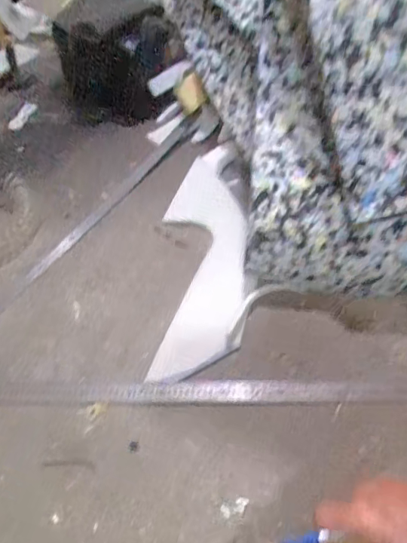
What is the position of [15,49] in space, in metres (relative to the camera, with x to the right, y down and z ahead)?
(-0.624, -0.731, 1.601)

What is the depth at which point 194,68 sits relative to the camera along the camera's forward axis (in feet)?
3.851

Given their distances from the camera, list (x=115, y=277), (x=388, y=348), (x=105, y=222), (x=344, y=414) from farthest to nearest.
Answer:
1. (x=105, y=222)
2. (x=115, y=277)
3. (x=388, y=348)
4. (x=344, y=414)

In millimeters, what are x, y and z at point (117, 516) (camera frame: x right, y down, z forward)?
(-128, 362, 652)

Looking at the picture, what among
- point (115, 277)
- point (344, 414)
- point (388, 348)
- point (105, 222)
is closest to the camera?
point (344, 414)

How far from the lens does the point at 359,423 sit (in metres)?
0.729

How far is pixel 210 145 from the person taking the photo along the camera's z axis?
118.3 cm

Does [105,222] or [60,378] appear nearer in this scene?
[60,378]

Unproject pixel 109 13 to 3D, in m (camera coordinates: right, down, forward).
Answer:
(-0.245, -0.667, 1.265)

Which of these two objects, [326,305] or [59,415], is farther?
[326,305]

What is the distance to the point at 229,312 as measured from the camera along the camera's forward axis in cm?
96.6

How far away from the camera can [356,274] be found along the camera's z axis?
0.863 m

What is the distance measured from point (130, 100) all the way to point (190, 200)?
419 mm

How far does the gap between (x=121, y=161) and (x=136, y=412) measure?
708 millimetres

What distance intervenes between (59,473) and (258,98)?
2.412ft

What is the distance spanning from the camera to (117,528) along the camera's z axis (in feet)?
2.109

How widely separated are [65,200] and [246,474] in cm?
77.2

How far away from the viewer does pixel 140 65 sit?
1.261 m

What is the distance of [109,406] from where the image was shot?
0.761 meters

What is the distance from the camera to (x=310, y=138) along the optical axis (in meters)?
0.851

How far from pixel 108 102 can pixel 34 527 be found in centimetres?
103.5

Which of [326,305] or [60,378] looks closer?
[60,378]

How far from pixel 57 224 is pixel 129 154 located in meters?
0.292
